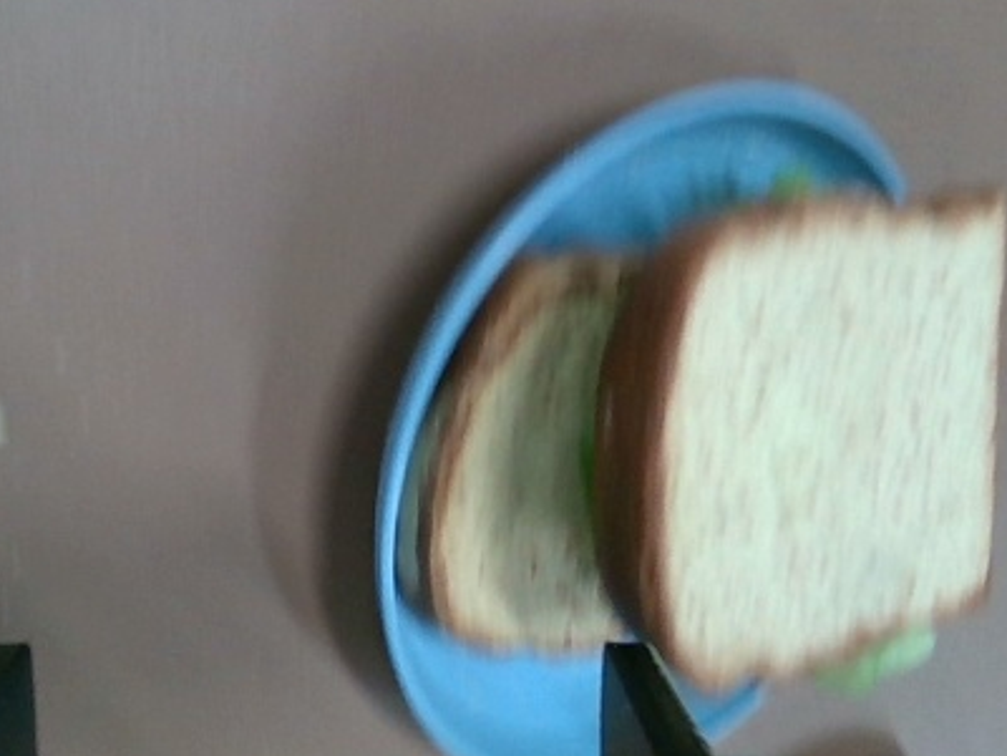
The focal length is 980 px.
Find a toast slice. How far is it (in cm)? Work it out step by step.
Pixel: (801, 399)
Edges: (800, 200), (800, 671)
Size in pixels = 671 - 200 = 471 px
Actual size ~ 11.7 cm
Depth = focal length * actual size / size in pixels = 980 * 11.7 / 471 = 24.3 cm
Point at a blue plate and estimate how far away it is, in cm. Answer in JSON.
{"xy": [514, 719], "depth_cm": 26.5}
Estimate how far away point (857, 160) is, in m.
0.265
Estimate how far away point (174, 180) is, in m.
0.196
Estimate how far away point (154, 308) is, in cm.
20.1
